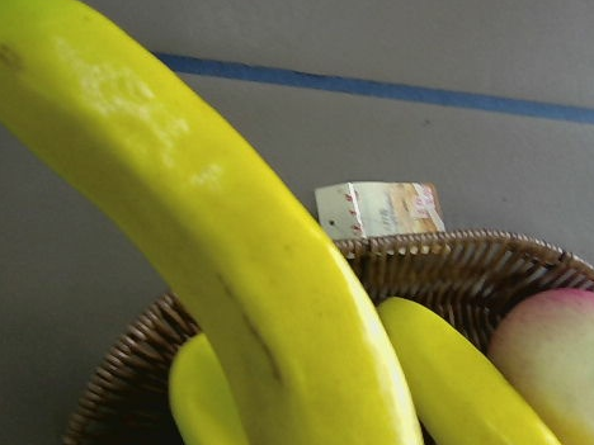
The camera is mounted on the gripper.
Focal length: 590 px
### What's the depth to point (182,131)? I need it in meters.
0.13 m

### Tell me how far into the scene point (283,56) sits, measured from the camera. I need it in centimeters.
34 cm

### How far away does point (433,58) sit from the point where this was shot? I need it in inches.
14 in

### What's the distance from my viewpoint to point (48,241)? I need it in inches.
12 in

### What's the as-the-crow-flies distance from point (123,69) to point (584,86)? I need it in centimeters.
34 cm

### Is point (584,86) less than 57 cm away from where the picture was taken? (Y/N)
Y

